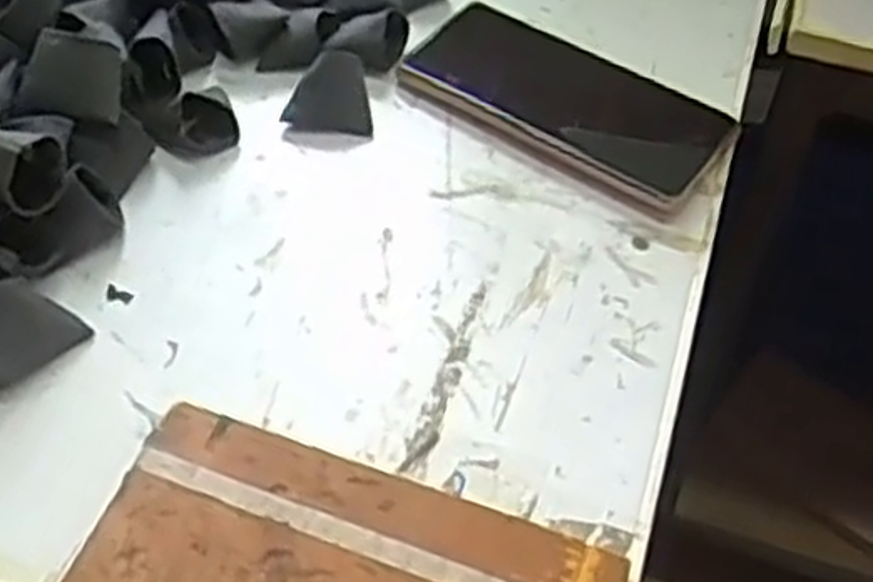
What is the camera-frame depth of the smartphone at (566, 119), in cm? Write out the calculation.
Edges: (430, 36), (705, 171)
Real size parallel to the image plane ≈ 15.4 cm
Size in the image = √((705 - 430)² + (171 - 36)²) = 306 px
Focal length ≈ 1130 px
Depth = focal length × real size / size in the image = 1130 × 15.4 / 306 = 56.9 cm
